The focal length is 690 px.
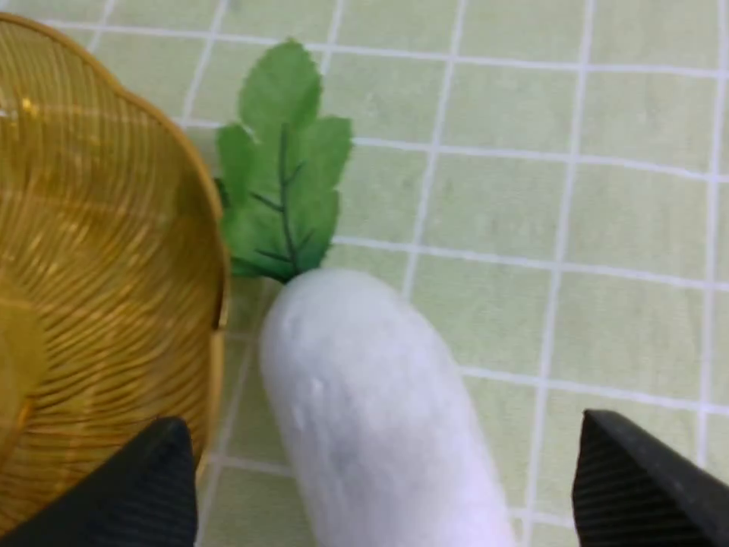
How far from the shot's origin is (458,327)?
8.78 inches

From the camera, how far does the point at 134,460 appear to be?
0.097 meters

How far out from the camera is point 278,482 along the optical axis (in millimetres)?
209

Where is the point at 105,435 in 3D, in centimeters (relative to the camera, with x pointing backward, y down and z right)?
(-21.5, 5.1, -8.1)

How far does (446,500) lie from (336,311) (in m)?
0.054

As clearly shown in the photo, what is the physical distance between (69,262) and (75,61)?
6.7 centimetres

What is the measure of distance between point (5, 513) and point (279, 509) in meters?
0.085

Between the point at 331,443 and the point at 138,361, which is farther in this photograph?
the point at 138,361

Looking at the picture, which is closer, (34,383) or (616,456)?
(616,456)

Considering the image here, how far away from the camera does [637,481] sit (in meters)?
0.093

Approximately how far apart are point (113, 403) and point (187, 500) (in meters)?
0.117

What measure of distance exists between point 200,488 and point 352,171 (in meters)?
0.118

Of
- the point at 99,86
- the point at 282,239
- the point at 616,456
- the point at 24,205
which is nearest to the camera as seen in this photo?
the point at 616,456

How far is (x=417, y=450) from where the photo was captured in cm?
15.9

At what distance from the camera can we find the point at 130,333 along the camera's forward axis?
0.226m

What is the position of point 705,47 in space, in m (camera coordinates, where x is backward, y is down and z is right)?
(-0.254, -0.082, 0.124)

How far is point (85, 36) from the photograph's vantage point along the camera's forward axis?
27.8cm

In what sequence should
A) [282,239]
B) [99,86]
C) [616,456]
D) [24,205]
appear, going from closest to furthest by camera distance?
[616,456] → [282,239] → [99,86] → [24,205]

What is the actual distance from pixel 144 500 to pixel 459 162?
0.178 metres

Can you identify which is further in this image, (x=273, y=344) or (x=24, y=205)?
(x=24, y=205)

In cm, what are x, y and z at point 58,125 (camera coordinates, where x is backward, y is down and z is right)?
(-23.9, -5.1, -10.6)

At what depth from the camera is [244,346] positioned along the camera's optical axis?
0.225m

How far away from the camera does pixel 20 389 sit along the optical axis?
0.737 feet
